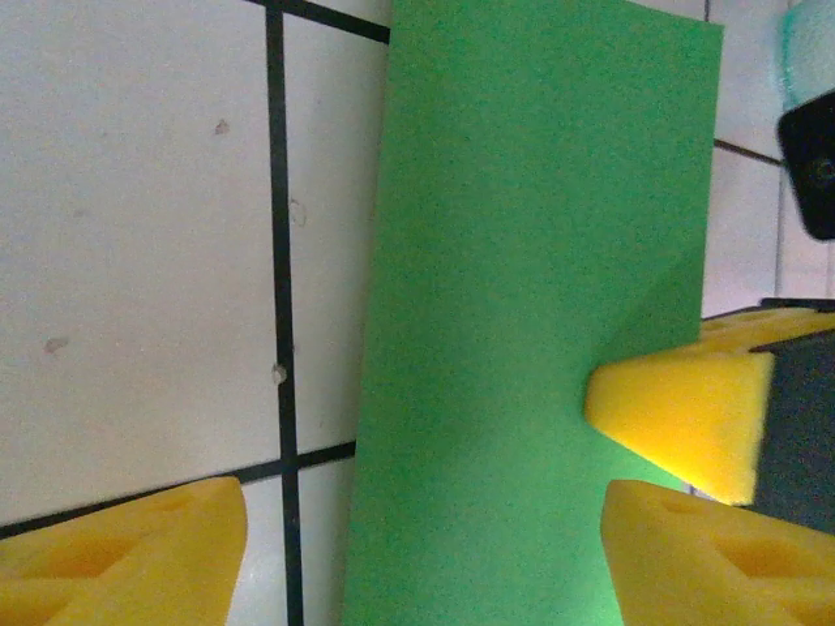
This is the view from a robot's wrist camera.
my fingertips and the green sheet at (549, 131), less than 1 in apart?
no
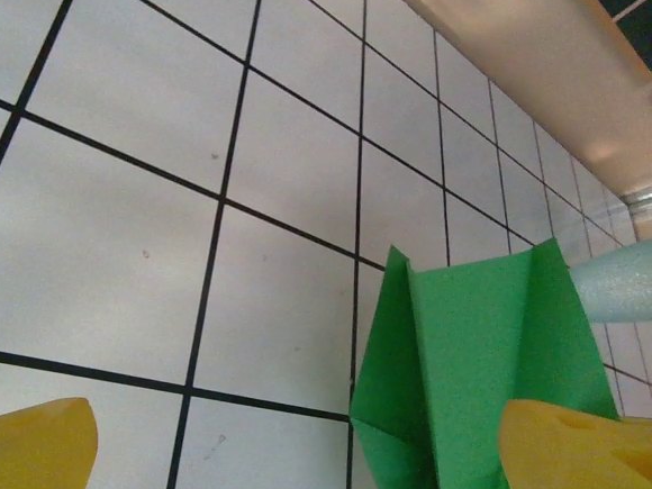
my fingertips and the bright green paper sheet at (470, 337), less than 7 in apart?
yes
